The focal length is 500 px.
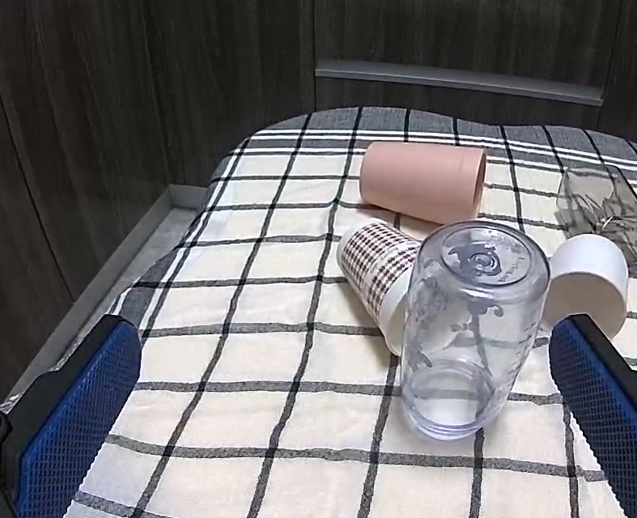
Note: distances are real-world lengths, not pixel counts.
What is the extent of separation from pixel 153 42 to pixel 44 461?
3.596 ft

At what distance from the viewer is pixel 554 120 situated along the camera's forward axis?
2.923 ft

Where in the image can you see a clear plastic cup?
[465,329]

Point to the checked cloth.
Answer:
(270, 439)

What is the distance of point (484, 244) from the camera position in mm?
230

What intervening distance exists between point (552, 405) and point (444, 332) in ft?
0.449

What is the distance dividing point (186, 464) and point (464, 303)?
18.7 cm

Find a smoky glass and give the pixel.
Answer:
[606, 208]

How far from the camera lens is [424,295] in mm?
227

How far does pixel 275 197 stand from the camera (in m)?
0.488

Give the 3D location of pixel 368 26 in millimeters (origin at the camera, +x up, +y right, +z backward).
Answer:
(440, 94, -868)

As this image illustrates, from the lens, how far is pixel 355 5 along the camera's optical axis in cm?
84.6

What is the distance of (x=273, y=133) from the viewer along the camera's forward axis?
59.8cm

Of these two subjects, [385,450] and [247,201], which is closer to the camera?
[385,450]

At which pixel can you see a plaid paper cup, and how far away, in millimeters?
(375, 269), 331 millimeters

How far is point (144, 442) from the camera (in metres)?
0.284

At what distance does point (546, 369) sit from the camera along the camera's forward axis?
0.318m

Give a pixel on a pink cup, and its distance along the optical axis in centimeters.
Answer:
(424, 180), 41.6 centimeters

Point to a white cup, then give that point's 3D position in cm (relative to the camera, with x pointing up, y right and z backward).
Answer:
[590,285], at (-2.3, 18.1, -30.0)

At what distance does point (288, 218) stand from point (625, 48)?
2.534ft

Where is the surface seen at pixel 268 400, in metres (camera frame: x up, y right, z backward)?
(-0.092, -0.033, -0.313)

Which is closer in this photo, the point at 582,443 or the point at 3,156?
the point at 582,443

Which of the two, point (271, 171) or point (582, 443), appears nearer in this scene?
point (582, 443)
